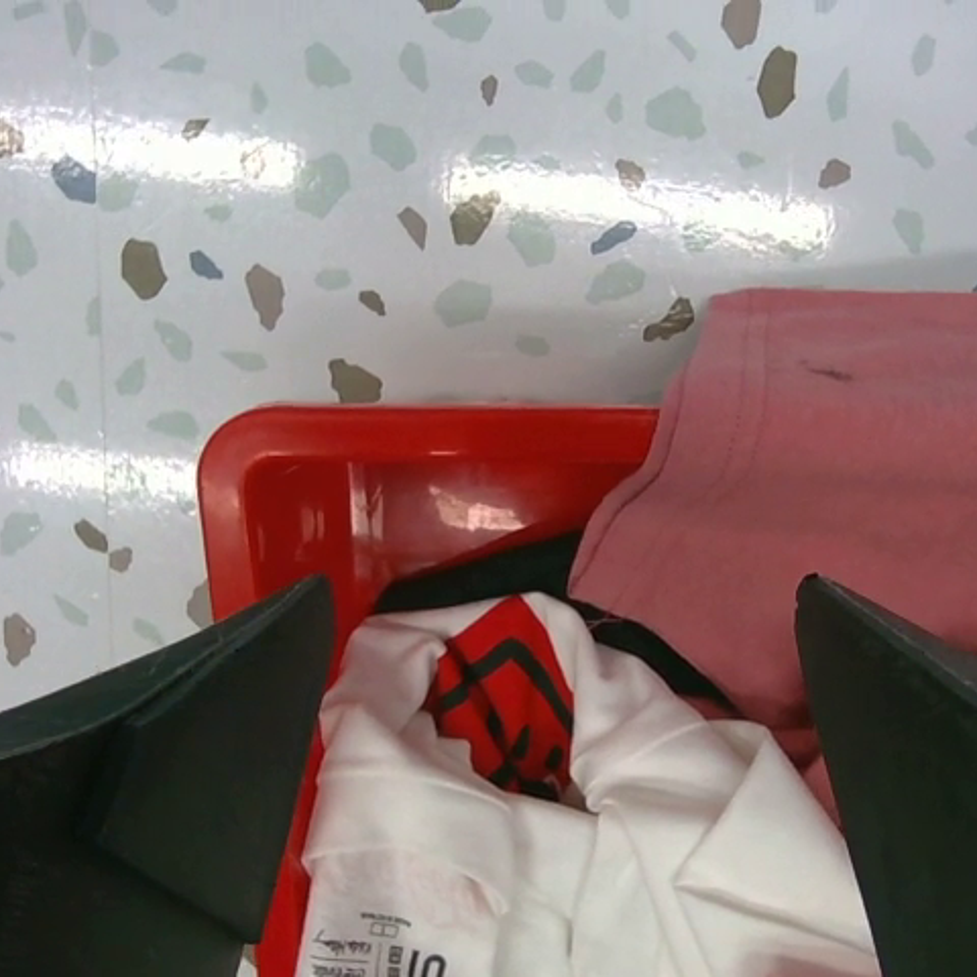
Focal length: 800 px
### Please find the distance between the cloth at (701, 864) and the gripper's fingertips. Give it in mm. Reply in plain English.
The fingertips are 132mm from the cloth at (701, 864).

